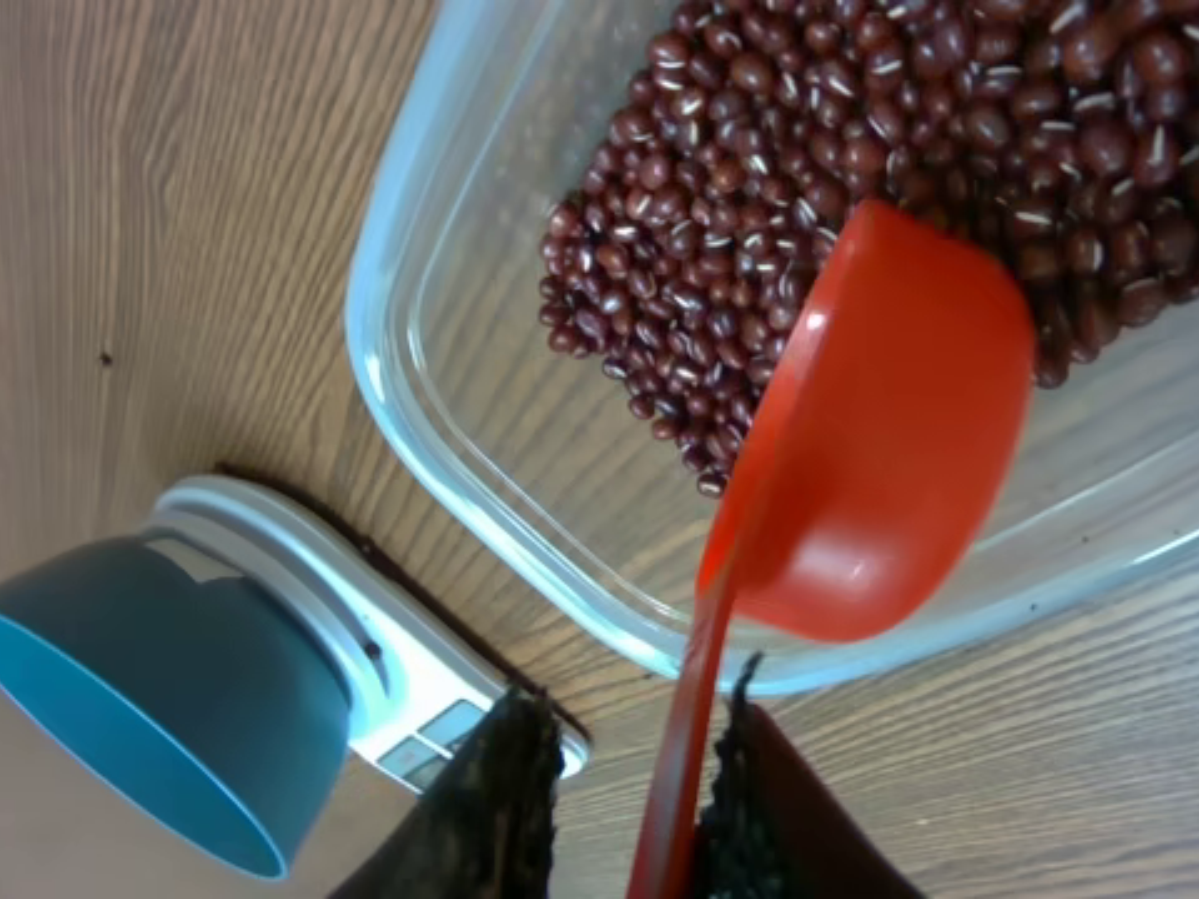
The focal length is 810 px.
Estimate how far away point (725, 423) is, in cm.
18.1
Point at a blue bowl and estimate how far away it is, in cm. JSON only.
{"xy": [146, 658], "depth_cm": 27.5}
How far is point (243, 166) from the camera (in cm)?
24.8
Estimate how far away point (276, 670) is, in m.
0.31
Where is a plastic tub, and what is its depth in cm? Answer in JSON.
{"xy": [518, 403], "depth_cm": 25.4}
